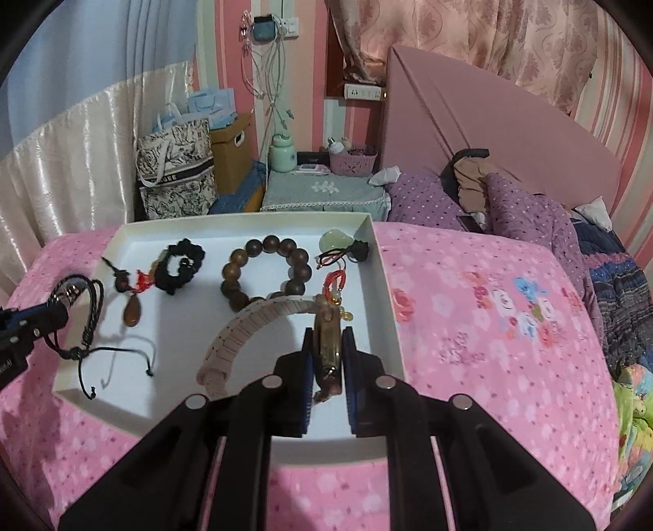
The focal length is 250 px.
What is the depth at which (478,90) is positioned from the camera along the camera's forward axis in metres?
0.689

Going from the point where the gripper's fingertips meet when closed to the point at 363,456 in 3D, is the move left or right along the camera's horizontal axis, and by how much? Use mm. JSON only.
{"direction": "right", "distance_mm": 26}

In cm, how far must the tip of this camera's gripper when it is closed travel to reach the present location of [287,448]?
10.6

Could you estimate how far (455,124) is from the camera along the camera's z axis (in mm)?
792

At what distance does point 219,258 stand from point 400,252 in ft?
0.673

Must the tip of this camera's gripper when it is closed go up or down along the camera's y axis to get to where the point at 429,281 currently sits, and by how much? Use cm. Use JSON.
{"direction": "up", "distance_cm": 2.3}

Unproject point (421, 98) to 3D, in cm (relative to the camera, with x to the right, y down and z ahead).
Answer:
(35.4, -63.7, 73.7)

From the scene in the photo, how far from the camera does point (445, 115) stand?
77.2cm

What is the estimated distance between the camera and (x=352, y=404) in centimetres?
7.0

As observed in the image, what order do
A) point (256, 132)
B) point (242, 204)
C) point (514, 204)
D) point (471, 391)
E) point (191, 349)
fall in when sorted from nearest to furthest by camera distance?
point (471, 391)
point (191, 349)
point (514, 204)
point (242, 204)
point (256, 132)

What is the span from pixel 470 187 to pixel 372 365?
0.967 m

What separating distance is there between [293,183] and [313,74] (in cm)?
46.7

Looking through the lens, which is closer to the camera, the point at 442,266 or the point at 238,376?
the point at 238,376

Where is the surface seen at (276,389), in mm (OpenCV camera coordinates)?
(-15, 37, 69)

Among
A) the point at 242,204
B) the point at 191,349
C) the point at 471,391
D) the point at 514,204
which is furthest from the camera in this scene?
the point at 242,204

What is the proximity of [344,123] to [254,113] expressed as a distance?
1.269ft

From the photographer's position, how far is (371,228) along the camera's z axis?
10.27 inches

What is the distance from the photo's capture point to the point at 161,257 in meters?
0.240

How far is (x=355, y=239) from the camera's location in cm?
29.0

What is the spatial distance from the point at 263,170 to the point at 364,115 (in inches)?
19.91

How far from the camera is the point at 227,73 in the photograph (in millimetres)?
734

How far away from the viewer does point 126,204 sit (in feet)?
1.591

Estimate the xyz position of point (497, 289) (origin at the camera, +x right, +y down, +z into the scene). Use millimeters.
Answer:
(197, 24, 242)

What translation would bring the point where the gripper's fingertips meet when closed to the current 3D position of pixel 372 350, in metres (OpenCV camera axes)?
(0.038, 0.034, 0.077)

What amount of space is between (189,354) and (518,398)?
0.309 metres

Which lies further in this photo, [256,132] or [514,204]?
[256,132]

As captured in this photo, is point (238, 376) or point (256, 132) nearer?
point (238, 376)
